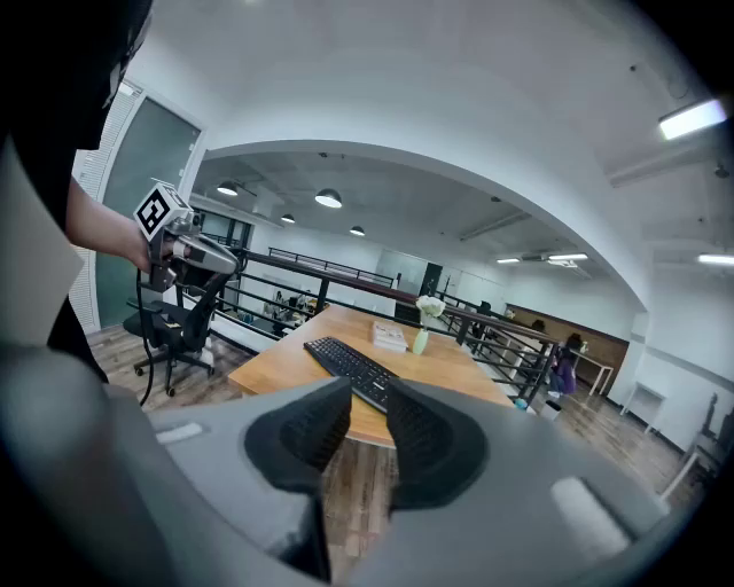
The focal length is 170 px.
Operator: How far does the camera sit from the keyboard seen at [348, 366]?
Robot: 22.1 in.
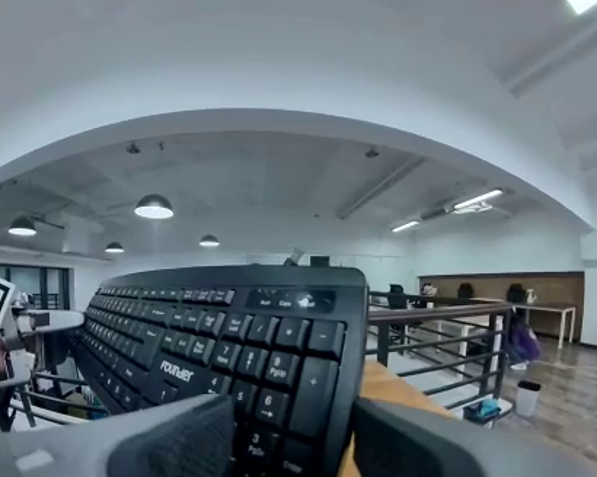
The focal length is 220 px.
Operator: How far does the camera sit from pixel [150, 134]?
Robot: 52.6 in.
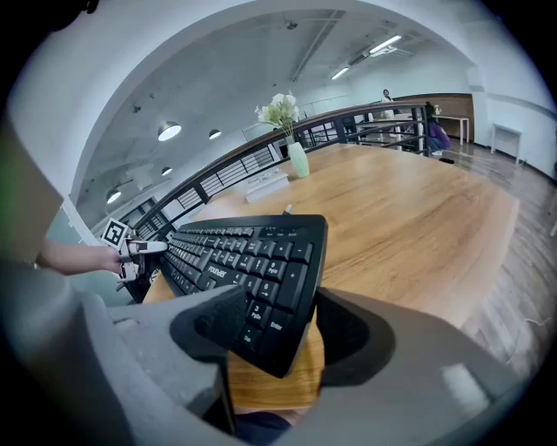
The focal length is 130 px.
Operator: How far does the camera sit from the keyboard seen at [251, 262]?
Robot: 4.5 in.
